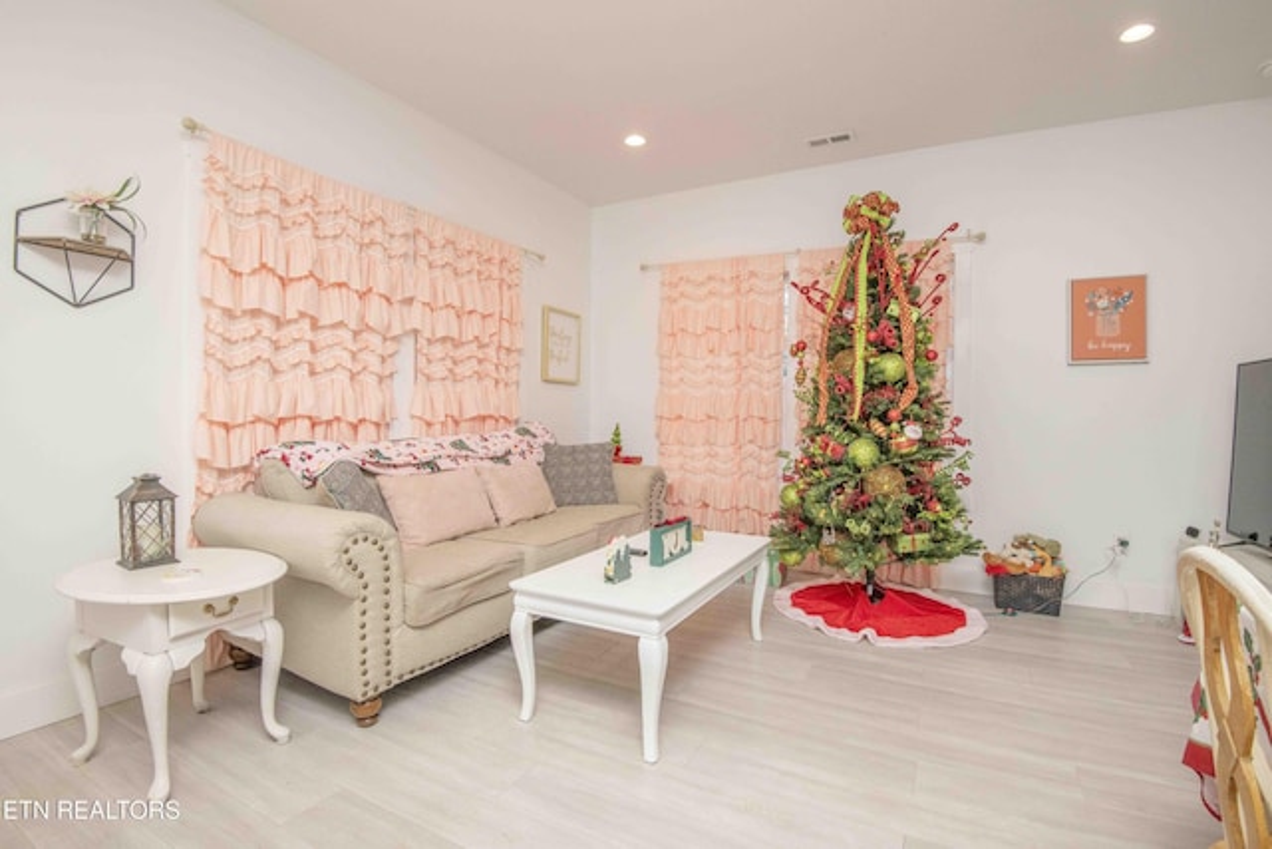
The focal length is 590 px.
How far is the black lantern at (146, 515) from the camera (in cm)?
188.3
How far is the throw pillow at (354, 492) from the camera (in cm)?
247.9
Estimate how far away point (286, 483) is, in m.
2.412
